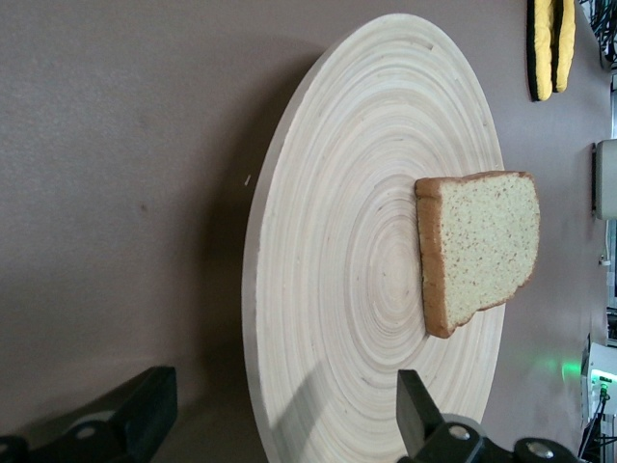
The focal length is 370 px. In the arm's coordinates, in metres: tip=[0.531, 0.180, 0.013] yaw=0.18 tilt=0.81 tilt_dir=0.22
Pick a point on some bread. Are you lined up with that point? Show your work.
Bread: pixel (478, 219)
Spot straight below the gripper: (288, 376)
Gap right in the image ~ 0.180 m
Gap up in the image ~ 0.066 m
Image right, in the arm's axes = (cos(yaw), sin(yaw)) = (cos(0.18), sin(0.18)) = (0.984, 0.179)
Image up, in the arm's axes = (-sin(yaw), cos(yaw)) = (-0.179, 0.984)
Move = gap right * image right + gap up * image up = 0.180 * (0.984, 0.179) + 0.066 * (-0.179, 0.984) = (0.165, 0.097) m
Goal = tip + move = (0.531, 0.180) + (0.165, 0.097) = (0.696, 0.277) m
Length of the move = sqrt(0.165**2 + 0.097**2) = 0.191 m
Lined up (within 0.02 m)? 0.191 >= 0.02, so no
